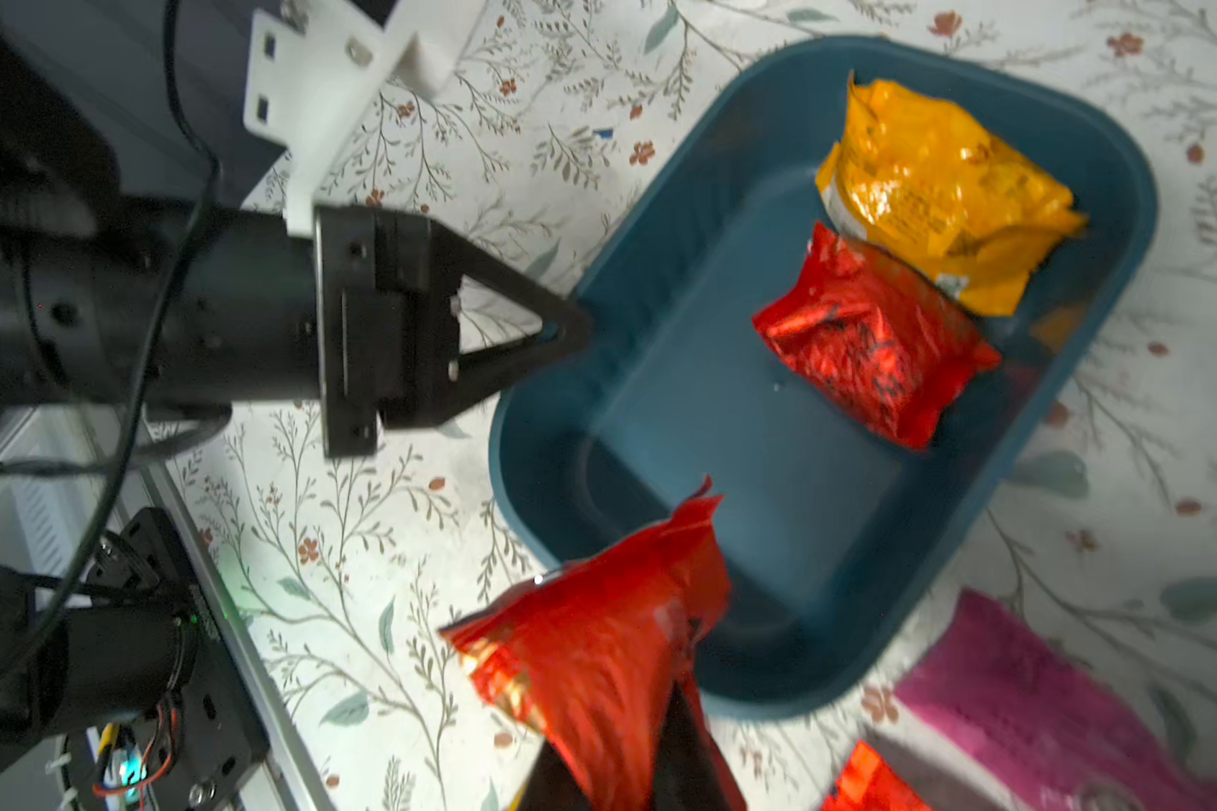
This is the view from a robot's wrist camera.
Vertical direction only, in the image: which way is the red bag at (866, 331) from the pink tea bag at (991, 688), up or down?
up

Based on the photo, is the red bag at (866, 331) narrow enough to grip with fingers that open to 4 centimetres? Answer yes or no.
No

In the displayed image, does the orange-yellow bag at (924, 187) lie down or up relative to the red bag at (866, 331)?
up

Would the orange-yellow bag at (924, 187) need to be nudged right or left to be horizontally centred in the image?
left

